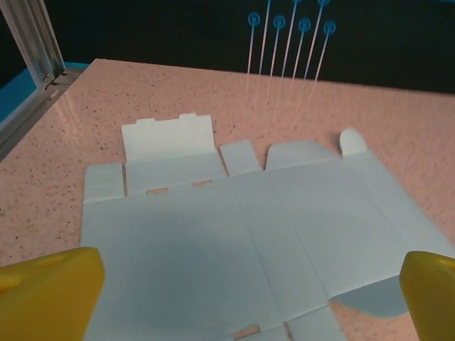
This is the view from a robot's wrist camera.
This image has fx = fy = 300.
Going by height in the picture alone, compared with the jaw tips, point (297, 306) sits lower.
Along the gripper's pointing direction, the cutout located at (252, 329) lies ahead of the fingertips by 66 millimetres.
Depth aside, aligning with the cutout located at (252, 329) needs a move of 2 millimetres right and 135 millimetres down.
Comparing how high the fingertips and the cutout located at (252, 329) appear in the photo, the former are higher.
